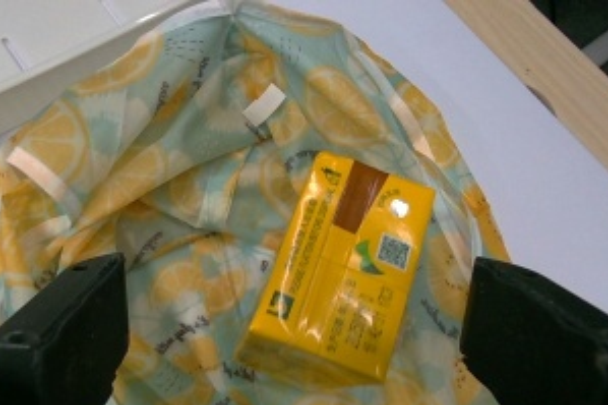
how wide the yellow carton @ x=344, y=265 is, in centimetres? I'd put it at 3.9 cm.
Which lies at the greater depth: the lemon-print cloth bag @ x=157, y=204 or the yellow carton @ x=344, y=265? The lemon-print cloth bag is the farther one.
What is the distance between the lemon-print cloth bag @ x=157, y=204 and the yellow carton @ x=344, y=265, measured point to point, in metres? My estimate is 0.122 m.
